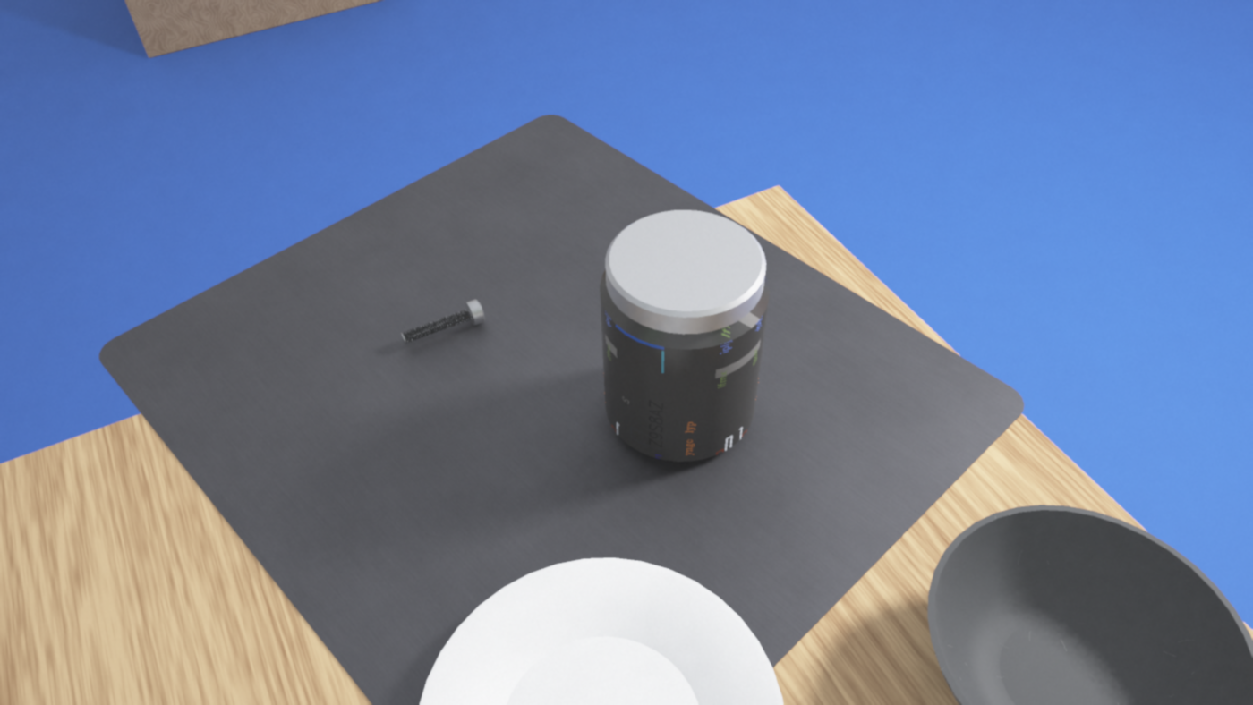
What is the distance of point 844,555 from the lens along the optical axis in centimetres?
48.8

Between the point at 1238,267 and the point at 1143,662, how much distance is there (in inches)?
52.79

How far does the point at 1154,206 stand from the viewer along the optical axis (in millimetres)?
1634

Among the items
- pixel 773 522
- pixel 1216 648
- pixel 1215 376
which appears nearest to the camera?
pixel 1216 648

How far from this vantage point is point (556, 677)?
17.37 inches

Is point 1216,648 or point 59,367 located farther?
point 59,367

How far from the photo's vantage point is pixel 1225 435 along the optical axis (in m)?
1.30

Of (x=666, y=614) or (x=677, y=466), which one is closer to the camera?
(x=666, y=614)

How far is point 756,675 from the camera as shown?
429mm

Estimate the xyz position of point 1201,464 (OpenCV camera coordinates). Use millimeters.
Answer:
(757, 148, 1265)

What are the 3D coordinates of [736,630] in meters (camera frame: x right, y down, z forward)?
(0.051, 0.128, 0.443)

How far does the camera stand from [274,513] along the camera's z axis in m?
0.51

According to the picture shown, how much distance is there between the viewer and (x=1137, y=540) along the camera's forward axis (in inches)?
17.58

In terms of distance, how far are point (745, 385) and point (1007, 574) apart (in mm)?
155

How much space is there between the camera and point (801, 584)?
0.48 m

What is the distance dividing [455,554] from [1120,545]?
0.32m

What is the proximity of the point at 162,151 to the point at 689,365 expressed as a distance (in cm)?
164.1
